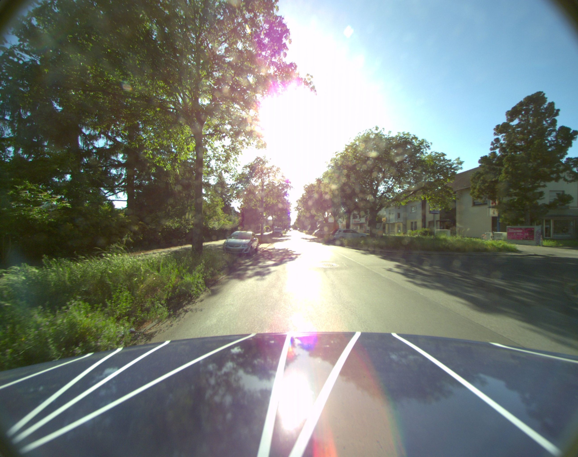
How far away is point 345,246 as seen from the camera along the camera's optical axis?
18.2 metres

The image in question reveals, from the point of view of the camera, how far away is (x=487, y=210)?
2351cm

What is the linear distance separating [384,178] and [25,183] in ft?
70.3

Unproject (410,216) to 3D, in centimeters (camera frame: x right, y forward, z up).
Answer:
(2226, 3751, 266)

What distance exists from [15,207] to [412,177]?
20480mm

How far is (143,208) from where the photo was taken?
19.0m

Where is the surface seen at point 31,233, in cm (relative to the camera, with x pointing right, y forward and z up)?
(-908, 713, -8)

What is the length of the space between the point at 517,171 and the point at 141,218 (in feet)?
105

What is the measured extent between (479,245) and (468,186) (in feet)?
54.7

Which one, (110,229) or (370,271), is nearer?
(370,271)

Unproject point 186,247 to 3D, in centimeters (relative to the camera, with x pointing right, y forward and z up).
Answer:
(-836, 1635, -134)

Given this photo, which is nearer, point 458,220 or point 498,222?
point 498,222

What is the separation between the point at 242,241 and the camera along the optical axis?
12372 mm

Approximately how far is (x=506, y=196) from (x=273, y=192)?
2246cm

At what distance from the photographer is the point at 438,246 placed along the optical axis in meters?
13.7

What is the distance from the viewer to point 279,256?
1261cm

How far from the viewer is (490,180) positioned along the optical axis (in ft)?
61.6

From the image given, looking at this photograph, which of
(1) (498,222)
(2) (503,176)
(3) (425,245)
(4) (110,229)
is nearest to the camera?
(4) (110,229)

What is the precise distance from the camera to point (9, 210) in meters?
6.17

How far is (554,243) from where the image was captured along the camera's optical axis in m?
16.5

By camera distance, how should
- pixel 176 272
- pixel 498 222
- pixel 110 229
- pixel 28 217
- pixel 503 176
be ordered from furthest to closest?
pixel 498 222 > pixel 503 176 > pixel 110 229 > pixel 28 217 > pixel 176 272

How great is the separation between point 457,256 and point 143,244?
20.7 meters

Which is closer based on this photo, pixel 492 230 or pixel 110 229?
pixel 110 229
